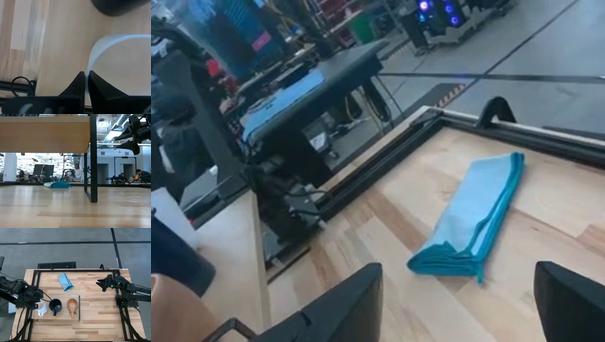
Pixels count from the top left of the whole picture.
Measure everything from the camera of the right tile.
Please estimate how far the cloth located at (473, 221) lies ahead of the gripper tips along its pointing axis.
34.3 cm
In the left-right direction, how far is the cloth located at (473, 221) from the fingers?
5.4 cm to the right
